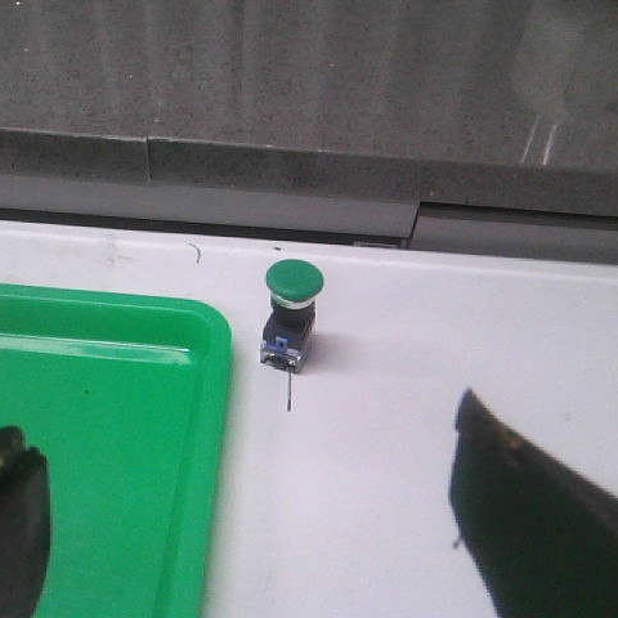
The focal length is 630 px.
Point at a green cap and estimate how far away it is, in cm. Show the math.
Location: (294, 280)
Edge pixels: (267, 280), (322, 280)
Size in pixels = 322 - 267 = 55 px
True size ≈ 3.6 cm
Depth = focal length * true size / size in pixels = 630 * 3.6 / 55 = 41.2 cm
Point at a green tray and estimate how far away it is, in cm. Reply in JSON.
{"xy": [113, 380], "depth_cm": 43.6}
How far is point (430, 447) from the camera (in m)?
0.41
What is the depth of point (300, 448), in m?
0.40
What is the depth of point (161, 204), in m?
0.56
